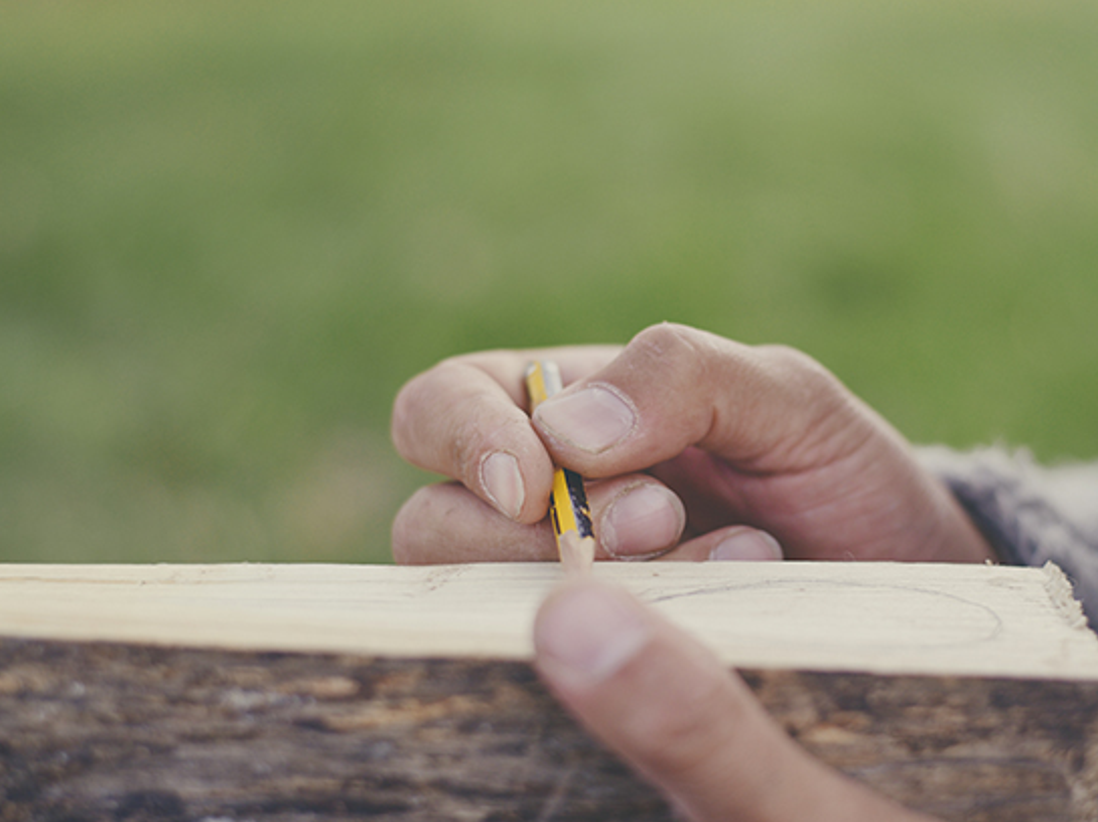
> Give me the direct distance from the spot at pixel 790,385 to the yellow pencil at 565,484.
a. 1.0 in
b. 4.2 in
c. 2.1 in
d. 8.8 in
c. 2.1 in
> What's the 3D distance the spot at pixel 1068,712 to the spot at pixel 420,526?
a. 25.7 in
b. 5.4 in
c. 9.1 in
d. 15.3 in
b. 5.4 in
> The spot at pixel 498,688 closer than 20 in to the lens?
a. Yes
b. No
a. Yes
> Give me the depth of the yellow pencil at 565,484.
a. 1.6 in
b. 9.8 in
c. 2.9 in
d. 5.4 in
b. 9.8 in
